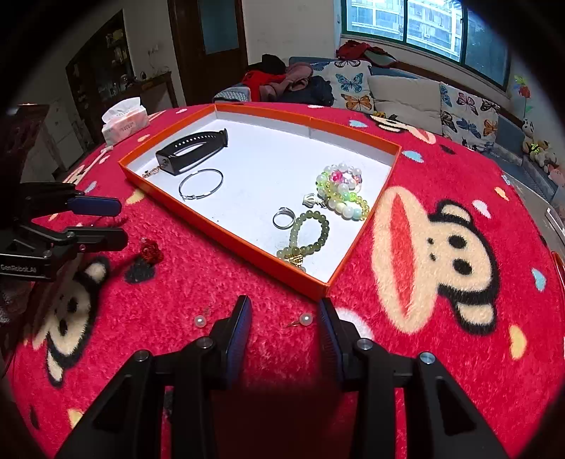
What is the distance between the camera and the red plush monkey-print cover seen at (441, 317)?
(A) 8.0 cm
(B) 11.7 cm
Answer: (B)
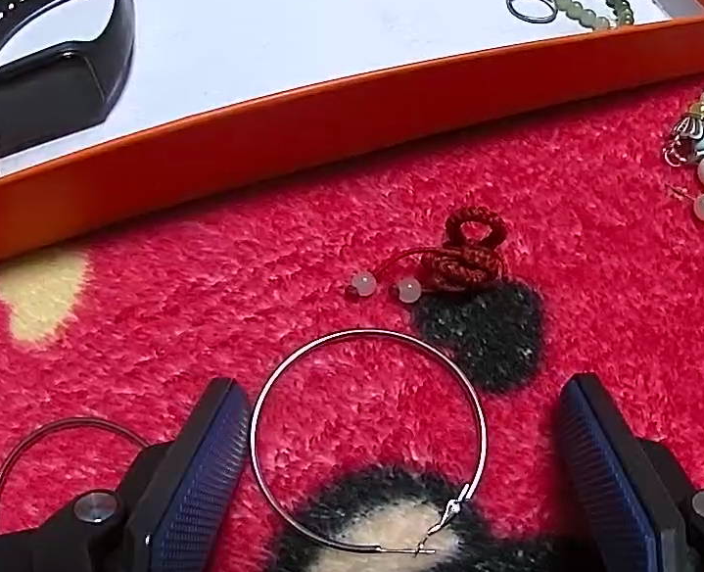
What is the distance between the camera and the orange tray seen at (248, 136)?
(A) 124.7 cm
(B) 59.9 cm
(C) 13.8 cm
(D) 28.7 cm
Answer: (C)
